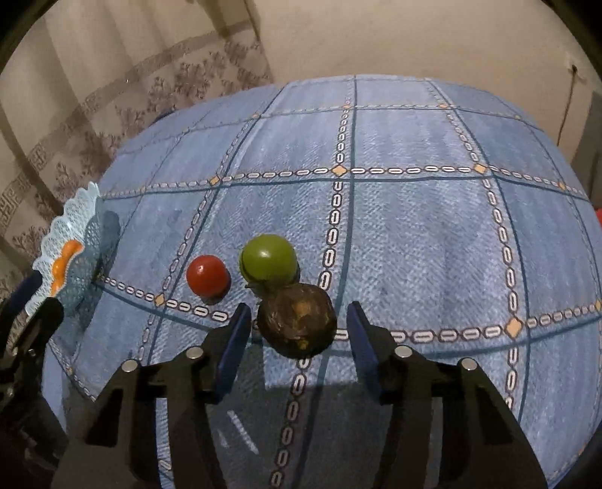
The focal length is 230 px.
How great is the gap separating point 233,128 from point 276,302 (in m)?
0.263

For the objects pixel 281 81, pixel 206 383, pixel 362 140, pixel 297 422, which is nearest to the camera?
pixel 206 383

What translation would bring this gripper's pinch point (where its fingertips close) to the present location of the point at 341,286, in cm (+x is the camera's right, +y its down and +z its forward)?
(2.4, -1.3, 0.8)

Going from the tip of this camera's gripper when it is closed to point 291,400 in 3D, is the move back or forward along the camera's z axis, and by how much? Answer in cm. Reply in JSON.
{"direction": "back", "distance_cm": 2.1}

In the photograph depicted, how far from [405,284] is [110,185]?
463 mm

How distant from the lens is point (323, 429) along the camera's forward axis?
9.6cm

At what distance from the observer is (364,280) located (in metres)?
0.136

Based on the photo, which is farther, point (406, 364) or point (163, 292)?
point (163, 292)

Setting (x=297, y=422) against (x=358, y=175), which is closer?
(x=297, y=422)

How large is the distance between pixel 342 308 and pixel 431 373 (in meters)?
0.073

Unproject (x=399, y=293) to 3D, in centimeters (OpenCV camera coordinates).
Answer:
(5.9, 2.6, 12.5)

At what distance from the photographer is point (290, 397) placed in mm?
110

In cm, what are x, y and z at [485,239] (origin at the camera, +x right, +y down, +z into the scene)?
(12.8, -0.6, 12.0)

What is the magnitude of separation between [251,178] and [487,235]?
0.204 metres

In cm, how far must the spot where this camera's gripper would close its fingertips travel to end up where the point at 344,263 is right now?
4.1

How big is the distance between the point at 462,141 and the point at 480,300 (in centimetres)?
15.9

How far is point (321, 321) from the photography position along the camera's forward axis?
112 mm

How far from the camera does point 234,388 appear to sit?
11.8 cm

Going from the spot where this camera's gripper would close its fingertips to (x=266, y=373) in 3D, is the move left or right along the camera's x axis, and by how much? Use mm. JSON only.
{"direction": "left", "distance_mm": 20}

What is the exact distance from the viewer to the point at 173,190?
0.234 metres

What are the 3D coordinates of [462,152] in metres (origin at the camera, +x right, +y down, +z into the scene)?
(0.151, -0.088, 0.161)

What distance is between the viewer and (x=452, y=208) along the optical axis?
0.459ft

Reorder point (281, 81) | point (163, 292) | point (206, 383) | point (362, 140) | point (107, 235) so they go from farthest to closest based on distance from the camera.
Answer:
point (281, 81) > point (107, 235) > point (362, 140) > point (163, 292) > point (206, 383)

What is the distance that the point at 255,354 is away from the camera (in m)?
0.127

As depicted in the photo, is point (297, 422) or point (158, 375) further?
point (297, 422)

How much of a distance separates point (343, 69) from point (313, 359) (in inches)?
42.12

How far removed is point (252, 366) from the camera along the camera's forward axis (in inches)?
4.88
